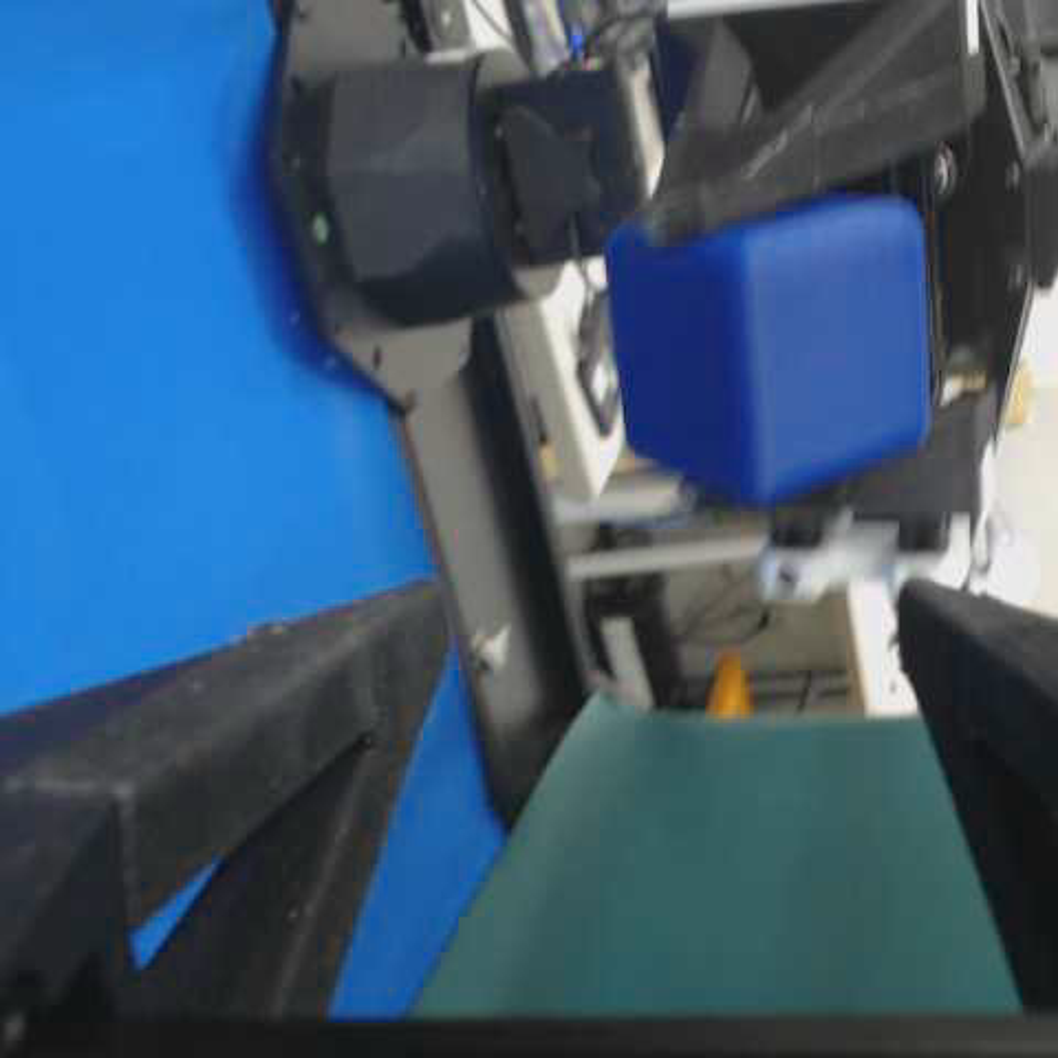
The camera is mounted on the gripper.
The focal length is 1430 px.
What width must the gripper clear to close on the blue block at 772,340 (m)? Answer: 0.051
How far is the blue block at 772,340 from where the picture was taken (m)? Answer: 0.217
